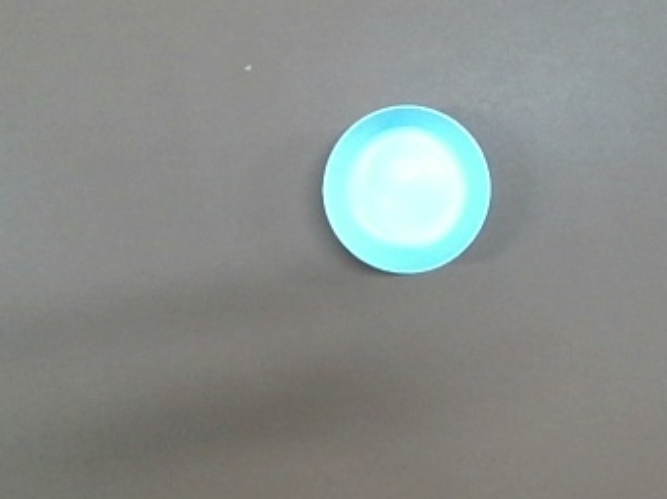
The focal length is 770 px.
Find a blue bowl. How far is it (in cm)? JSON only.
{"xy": [409, 174], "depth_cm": 58.4}
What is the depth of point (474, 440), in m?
0.609
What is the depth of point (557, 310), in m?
0.596
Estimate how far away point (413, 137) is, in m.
0.579
